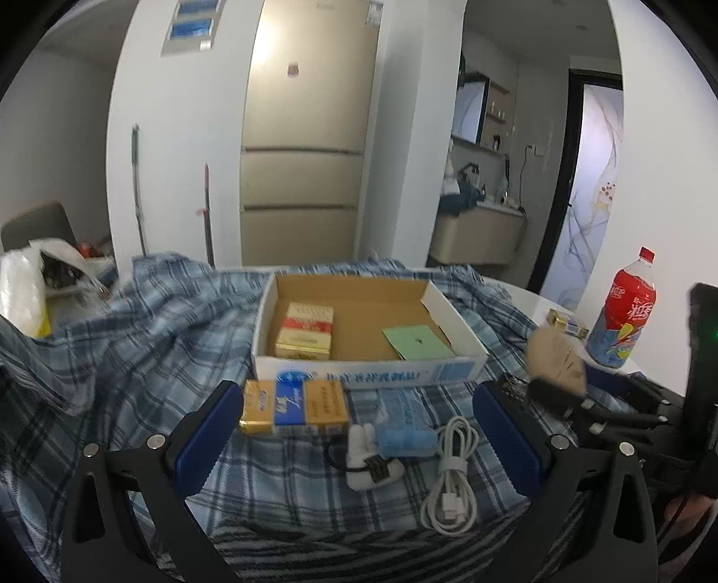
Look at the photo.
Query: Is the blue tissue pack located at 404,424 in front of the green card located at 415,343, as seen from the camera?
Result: Yes.
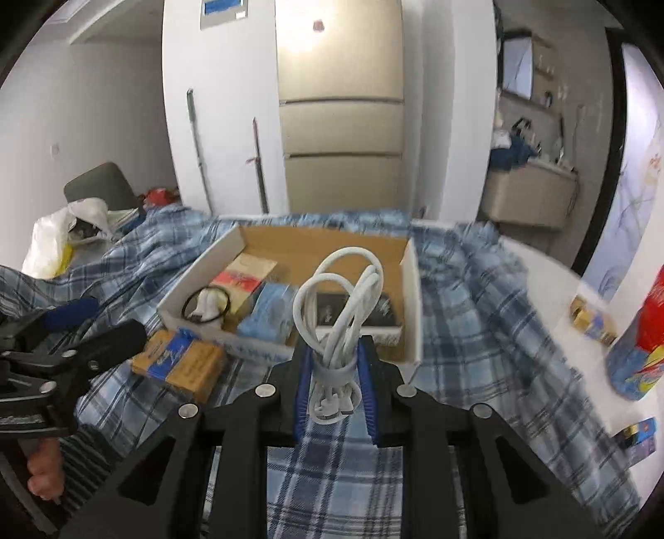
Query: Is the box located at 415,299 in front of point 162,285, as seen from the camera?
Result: Yes.
